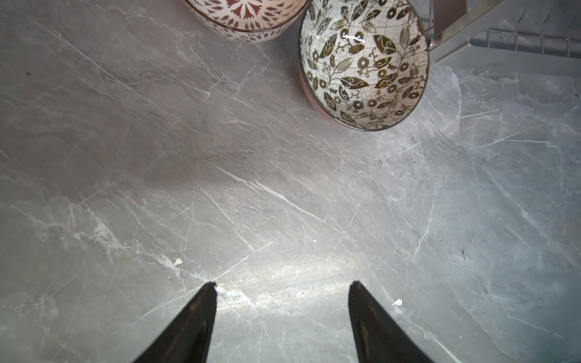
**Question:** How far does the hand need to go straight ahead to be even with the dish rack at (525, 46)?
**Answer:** 15.3 cm

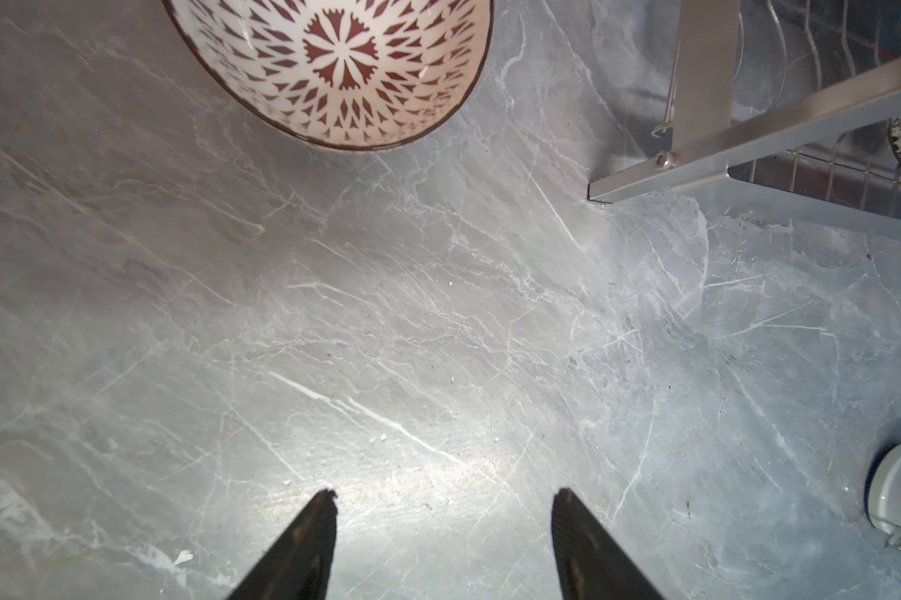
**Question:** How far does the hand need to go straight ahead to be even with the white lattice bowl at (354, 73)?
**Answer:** 13.5 cm

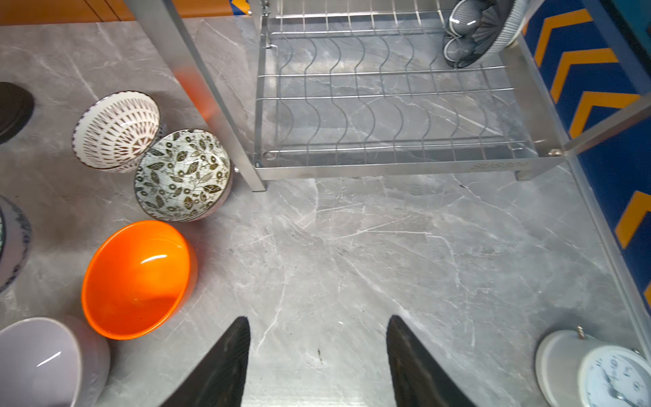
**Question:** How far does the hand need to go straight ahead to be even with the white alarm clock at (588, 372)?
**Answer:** 6.4 cm

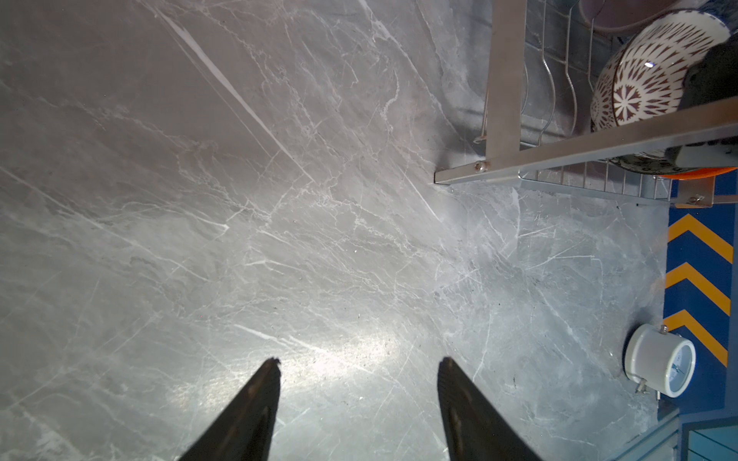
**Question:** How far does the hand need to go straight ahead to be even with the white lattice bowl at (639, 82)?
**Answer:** 23.9 cm

